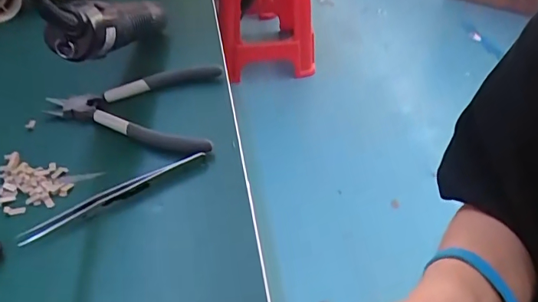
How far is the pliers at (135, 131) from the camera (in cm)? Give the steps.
Opposite edges: (46, 97), (213, 78)
Real size across the view ~ 14.0 cm
Apparent size = sqrt((213 - 46)**2 + (97 - 78)**2) = 168 px
Focal length ~ 450 px
Depth = focal length * real size / apparent size = 450 * 14.0 / 168 = 37.5 cm
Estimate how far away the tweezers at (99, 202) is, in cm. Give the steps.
Opposite edges: (17, 244), (203, 152)
Real size across the view ~ 14.1 cm
Apparent size = sqrt((203 - 17)**2 + (244 - 152)**2) = 208 px
Depth = focal length * real size / apparent size = 450 * 14.1 / 208 = 30.5 cm
